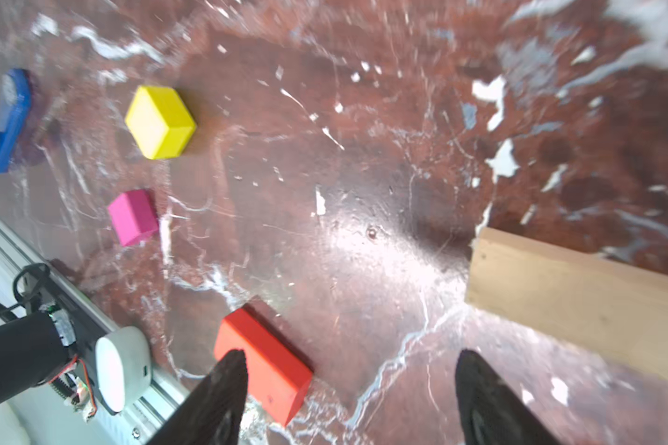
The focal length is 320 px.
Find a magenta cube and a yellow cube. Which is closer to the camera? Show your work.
Magenta cube: at (132, 215), depth ≈ 22.1 cm
Yellow cube: at (161, 124), depth ≈ 18.0 cm
Compare the depths: 18.0 < 22.1
Closer to the camera: yellow cube
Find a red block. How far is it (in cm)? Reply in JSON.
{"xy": [279, 377], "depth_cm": 17.0}
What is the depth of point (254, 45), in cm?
16.2
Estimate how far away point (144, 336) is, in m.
0.270
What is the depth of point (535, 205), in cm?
11.2
